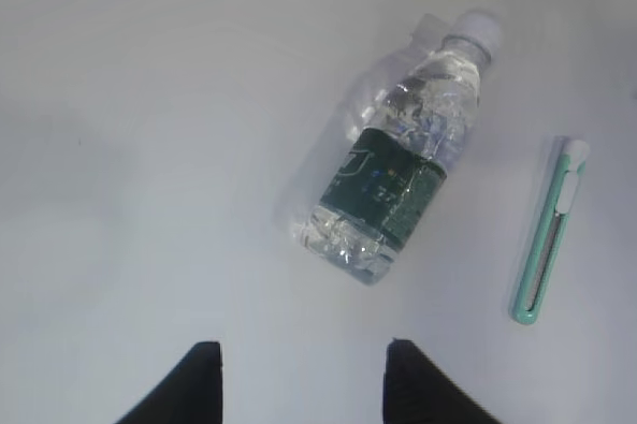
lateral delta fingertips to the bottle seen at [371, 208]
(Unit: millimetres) 41 millimetres right or so.
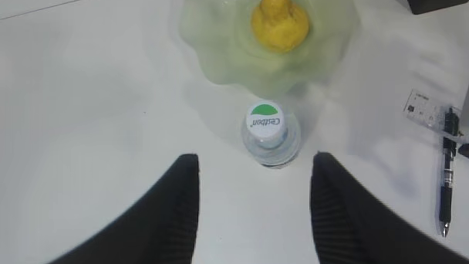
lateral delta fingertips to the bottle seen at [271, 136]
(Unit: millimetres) 16 millimetres right or so.
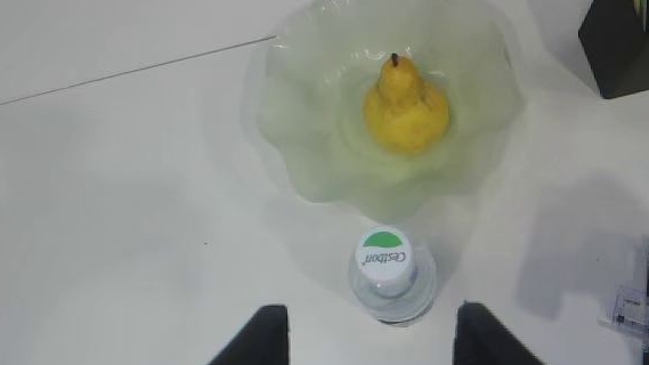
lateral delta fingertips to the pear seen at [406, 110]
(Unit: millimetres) 33 millimetres right or so.
